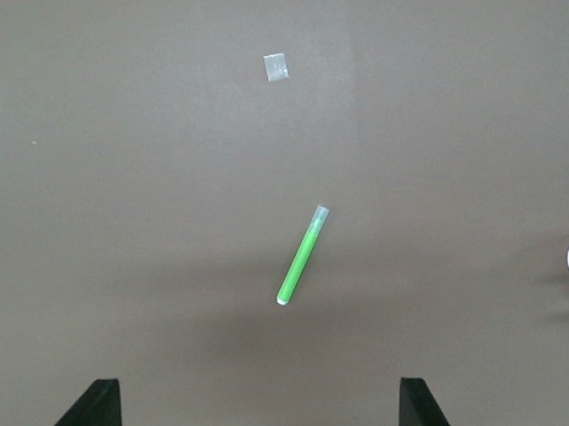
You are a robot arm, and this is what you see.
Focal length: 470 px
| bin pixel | not in this picture |
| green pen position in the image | (302, 256) |
